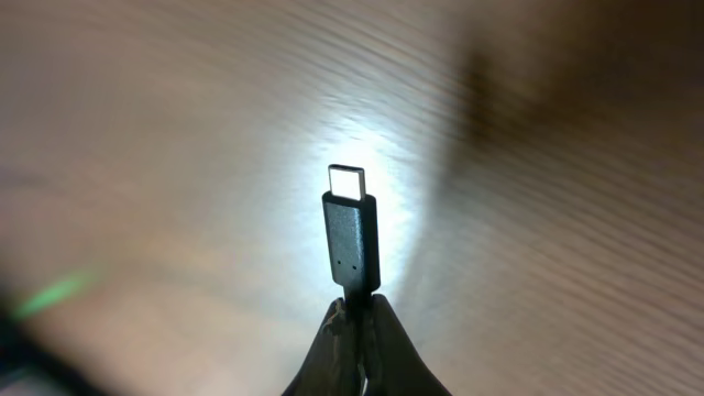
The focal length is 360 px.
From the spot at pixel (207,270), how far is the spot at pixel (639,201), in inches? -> ~7.8 in
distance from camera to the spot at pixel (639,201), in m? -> ~0.109 m
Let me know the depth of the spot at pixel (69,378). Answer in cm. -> ~33.2 cm
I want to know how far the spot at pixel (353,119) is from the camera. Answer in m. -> ~0.133 m
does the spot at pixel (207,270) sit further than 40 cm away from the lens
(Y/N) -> N
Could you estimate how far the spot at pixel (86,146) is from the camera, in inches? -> ~7.9 in
